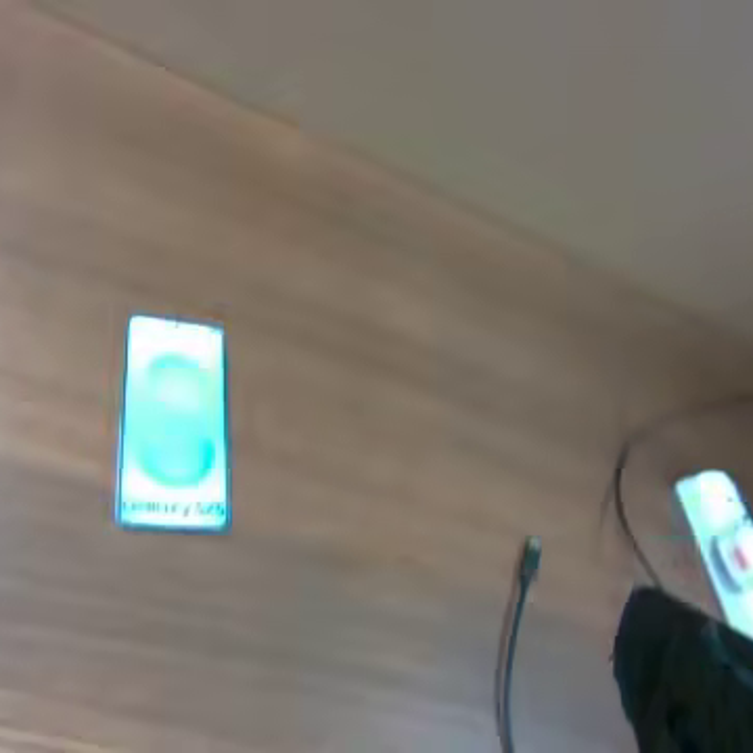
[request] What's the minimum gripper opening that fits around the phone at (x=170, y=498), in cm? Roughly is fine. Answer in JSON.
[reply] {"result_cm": 7}
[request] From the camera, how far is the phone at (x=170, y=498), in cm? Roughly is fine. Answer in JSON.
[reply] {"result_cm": 42}
